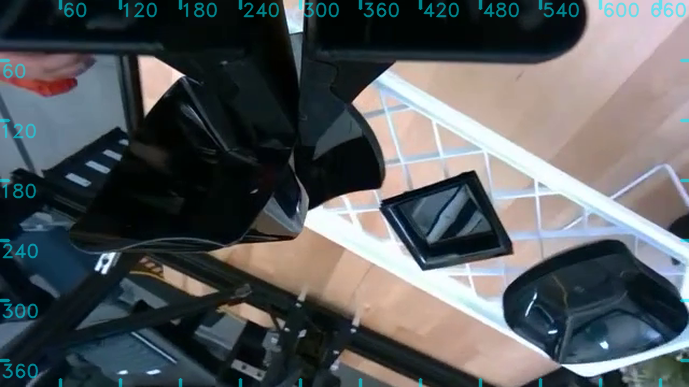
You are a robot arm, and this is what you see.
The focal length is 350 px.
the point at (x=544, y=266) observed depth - 20.9 centimeters
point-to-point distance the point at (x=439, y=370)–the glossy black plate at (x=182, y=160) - 66.8 centimeters
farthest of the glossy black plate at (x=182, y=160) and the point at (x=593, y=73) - The point at (x=593, y=73)
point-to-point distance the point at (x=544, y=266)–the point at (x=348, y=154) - 13.7 centimeters
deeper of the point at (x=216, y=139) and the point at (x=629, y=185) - The point at (x=629, y=185)
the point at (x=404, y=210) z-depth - 22.7 centimeters
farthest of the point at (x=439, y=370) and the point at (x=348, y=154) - The point at (x=439, y=370)
